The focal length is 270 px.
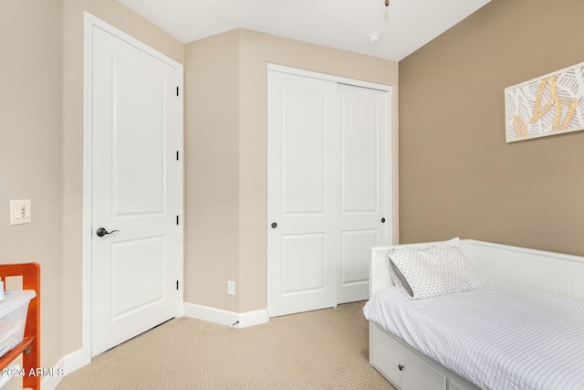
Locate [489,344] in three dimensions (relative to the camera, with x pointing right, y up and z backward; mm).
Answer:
(794, -602, -1082)

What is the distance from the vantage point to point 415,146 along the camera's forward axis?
273cm

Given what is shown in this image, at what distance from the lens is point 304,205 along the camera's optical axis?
8.44 ft

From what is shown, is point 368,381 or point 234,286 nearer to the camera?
point 368,381

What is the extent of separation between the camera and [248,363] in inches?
70.9

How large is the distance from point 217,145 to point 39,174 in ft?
3.99

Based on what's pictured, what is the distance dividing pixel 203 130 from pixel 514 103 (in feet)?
7.96

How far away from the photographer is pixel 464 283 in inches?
65.2

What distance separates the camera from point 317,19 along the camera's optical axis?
223 cm

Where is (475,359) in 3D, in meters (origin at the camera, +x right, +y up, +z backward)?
(0.74, -0.66, -1.08)

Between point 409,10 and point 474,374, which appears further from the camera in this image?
point 409,10

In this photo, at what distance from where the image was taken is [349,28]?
2.36 meters

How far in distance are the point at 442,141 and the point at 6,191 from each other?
299cm

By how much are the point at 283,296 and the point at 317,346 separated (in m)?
0.59

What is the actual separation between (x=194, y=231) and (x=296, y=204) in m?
0.97

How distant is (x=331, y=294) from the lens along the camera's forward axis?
267 centimetres

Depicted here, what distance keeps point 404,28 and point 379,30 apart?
0.22 m

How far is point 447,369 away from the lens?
125 cm

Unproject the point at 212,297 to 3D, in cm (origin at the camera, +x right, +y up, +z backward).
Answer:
(-71, -92, -241)

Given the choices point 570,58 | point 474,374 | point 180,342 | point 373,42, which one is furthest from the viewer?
point 373,42

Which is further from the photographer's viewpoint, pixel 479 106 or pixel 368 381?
pixel 479 106

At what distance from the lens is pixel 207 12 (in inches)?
83.7

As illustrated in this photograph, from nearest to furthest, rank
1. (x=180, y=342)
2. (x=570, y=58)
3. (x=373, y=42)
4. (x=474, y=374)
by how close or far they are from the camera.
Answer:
(x=474, y=374), (x=570, y=58), (x=180, y=342), (x=373, y=42)
